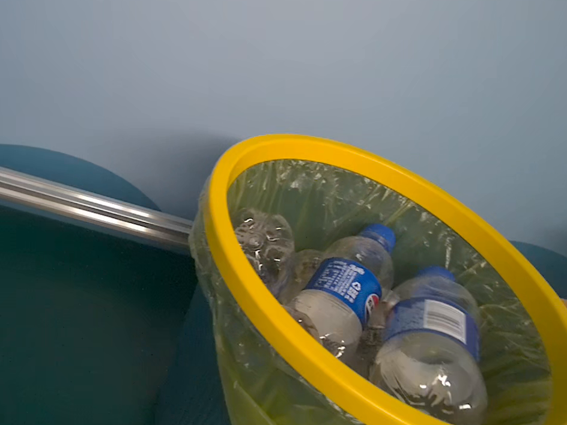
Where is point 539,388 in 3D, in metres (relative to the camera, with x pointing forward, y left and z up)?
(0.307, -0.153, -0.105)

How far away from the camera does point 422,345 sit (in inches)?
11.81

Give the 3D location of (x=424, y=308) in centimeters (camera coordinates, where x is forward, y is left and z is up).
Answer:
(32.0, -9.1, -6.4)

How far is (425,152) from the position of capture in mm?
597

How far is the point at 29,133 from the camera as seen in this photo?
0.471 meters

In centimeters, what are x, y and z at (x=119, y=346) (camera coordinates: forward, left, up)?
(47.3, 20.5, -15.9)

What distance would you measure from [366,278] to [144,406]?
0.922ft

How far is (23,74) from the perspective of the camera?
428 mm

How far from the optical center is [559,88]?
22.56 inches

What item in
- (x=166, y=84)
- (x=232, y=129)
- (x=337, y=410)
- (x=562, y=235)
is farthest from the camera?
(x=562, y=235)

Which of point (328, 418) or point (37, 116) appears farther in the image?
point (37, 116)

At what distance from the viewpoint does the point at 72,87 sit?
1.477 ft

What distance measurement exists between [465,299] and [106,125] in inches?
16.21

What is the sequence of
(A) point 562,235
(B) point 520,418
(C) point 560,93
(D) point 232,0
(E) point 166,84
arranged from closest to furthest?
(B) point 520,418 → (D) point 232,0 → (E) point 166,84 → (C) point 560,93 → (A) point 562,235

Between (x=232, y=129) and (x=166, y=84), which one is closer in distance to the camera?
(x=166, y=84)

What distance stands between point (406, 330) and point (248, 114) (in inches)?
12.10

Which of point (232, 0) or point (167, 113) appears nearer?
point (232, 0)

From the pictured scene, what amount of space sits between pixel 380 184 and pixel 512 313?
134 millimetres

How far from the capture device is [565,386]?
29.6 cm

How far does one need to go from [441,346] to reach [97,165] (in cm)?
43.6

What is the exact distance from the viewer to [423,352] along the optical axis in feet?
0.979

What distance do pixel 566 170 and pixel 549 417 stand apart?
44.6 centimetres

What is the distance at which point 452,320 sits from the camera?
0.313m
